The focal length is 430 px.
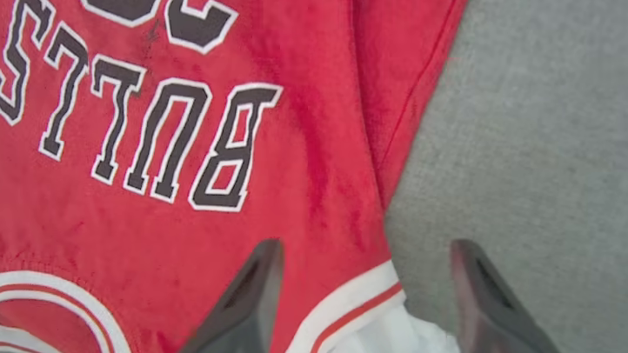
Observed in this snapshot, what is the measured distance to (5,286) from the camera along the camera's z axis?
24.6cm

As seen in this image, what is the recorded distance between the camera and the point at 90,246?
23.5cm

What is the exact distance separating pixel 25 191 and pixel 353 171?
18.1 centimetres

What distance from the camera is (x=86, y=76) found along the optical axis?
233 millimetres

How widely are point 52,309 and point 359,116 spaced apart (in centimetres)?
19.7

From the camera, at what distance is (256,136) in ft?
0.689

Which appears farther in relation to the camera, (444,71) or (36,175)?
(36,175)

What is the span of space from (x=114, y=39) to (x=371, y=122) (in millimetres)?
136

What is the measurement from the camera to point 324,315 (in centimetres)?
19.0

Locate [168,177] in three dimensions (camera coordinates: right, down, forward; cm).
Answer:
(-7.2, 0.1, 22.1)

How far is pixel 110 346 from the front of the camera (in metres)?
0.224

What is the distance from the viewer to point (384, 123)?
0.650 ft

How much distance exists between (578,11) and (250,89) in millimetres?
154

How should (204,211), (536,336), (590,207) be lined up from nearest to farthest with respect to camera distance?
(536,336)
(590,207)
(204,211)

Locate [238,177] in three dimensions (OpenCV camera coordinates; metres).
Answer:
(-0.036, 0.001, 0.212)

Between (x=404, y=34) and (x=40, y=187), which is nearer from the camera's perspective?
(x=404, y=34)

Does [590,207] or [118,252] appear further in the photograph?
[118,252]

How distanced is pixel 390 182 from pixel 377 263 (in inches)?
1.51

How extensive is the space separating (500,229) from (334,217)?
0.254 feet

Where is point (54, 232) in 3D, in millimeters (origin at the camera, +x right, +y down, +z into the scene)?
(-140, 31, 241)

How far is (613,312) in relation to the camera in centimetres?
17.5

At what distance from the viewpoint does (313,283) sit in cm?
19.7

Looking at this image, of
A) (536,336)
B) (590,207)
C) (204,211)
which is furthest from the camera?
(204,211)
